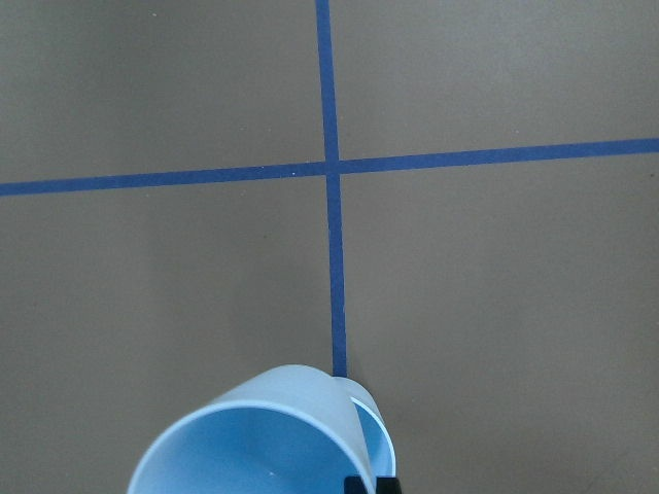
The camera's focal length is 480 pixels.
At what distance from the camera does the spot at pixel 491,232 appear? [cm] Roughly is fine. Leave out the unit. 33
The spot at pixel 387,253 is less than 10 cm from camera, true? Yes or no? No.
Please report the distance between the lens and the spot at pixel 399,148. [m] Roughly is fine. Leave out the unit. 0.34
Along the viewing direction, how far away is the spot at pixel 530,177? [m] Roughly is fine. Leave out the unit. 0.33
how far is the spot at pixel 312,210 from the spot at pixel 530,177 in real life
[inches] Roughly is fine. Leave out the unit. 6
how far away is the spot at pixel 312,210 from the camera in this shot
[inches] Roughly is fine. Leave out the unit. 14
